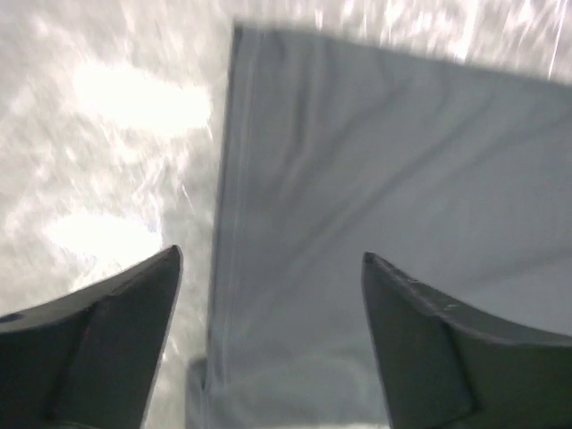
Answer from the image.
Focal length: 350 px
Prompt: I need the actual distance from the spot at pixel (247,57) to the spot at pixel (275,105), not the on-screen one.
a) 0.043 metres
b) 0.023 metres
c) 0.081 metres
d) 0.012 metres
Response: a)

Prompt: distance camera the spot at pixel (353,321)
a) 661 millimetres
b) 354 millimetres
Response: b)

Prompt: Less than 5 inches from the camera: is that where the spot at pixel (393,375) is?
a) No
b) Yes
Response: b)

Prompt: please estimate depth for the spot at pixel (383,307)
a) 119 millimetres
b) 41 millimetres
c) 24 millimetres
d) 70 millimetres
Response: a)

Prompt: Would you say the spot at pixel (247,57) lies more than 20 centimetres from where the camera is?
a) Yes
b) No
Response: a)

